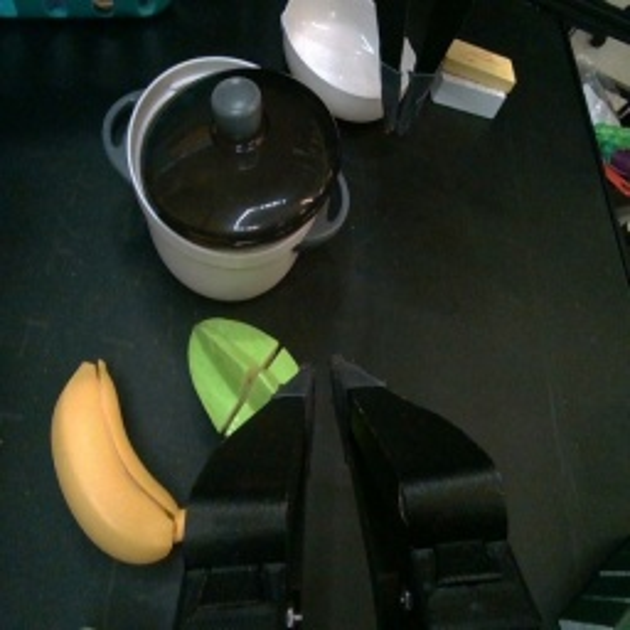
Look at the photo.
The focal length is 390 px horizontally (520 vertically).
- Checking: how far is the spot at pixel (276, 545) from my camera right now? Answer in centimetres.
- Roughly 6.9 centimetres.
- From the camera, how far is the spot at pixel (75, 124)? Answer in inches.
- Roughly 12.9 inches.
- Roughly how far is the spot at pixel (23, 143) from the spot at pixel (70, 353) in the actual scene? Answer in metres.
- Roughly 0.150 metres.
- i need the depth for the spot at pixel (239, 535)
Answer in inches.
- Roughly 2.7 inches.
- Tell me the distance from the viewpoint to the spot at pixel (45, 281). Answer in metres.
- Roughly 0.278 metres.
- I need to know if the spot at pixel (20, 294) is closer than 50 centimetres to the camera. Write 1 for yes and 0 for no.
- 1
